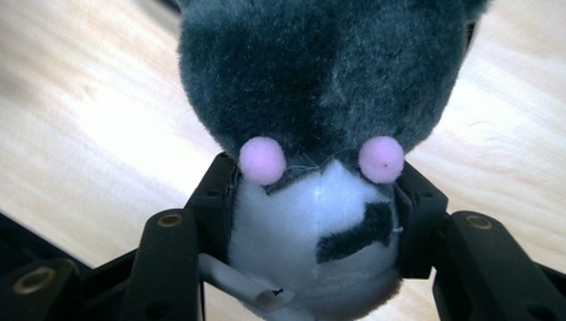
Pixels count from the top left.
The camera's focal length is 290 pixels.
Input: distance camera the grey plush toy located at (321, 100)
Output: From the lens, the grey plush toy located at (321, 100) is about 7.0 cm away.
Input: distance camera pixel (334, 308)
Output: From the lens, pixel (334, 308) is about 7.5 cm away.
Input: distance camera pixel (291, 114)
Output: From the lens, pixel (291, 114) is about 7.1 cm away.
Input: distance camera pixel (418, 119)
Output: From the lens, pixel (418, 119) is about 7.5 cm away.
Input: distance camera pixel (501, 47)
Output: From the lens, pixel (501, 47) is about 23.1 cm away.
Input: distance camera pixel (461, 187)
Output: From the lens, pixel (461, 187) is about 24.2 cm away.
